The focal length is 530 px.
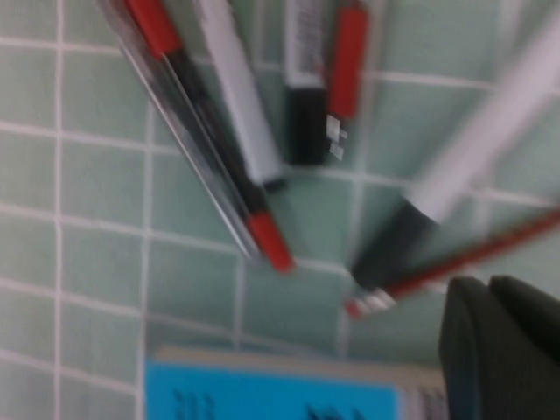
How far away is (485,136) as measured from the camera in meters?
0.19

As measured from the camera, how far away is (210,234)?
9.52 inches

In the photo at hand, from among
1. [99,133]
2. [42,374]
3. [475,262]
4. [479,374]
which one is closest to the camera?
[479,374]

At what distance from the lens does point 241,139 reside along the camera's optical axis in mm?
215

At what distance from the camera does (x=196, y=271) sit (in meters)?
0.25

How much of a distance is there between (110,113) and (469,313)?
199mm

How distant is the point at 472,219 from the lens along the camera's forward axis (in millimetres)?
208

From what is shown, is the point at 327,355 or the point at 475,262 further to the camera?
the point at 327,355

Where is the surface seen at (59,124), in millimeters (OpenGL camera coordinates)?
(-103, 44, -257)

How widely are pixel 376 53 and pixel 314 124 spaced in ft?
0.12

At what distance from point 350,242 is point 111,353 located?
135mm

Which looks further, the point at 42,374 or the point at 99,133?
the point at 42,374

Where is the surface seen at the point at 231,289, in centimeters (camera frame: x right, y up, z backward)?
(-1.9, -3.4, -24.3)

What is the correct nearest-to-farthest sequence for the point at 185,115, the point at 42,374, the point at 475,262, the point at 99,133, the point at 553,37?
1. the point at 553,37
2. the point at 475,262
3. the point at 185,115
4. the point at 99,133
5. the point at 42,374

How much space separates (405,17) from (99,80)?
5.46 inches

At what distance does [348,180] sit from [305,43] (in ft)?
0.19

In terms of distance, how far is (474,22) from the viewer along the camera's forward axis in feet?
0.65

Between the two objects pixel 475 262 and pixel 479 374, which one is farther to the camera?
pixel 475 262

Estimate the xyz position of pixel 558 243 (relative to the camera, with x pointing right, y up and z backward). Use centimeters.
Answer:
(10.8, -1.0, -20.1)

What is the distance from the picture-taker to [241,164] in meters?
0.22

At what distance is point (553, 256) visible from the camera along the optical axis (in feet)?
0.66

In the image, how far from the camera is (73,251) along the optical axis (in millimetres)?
265
